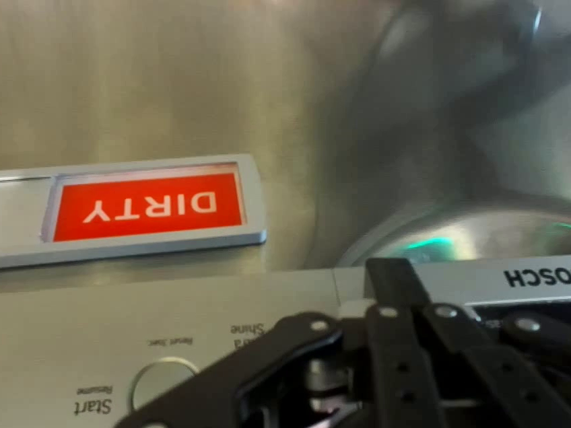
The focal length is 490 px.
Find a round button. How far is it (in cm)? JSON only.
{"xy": [168, 371], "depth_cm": 15.8}
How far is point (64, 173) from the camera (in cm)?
21.9
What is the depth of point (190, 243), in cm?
19.8
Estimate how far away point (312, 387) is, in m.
0.122
